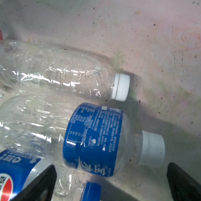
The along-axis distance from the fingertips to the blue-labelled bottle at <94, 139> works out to 0.009m.
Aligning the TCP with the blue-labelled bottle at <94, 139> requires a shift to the left.
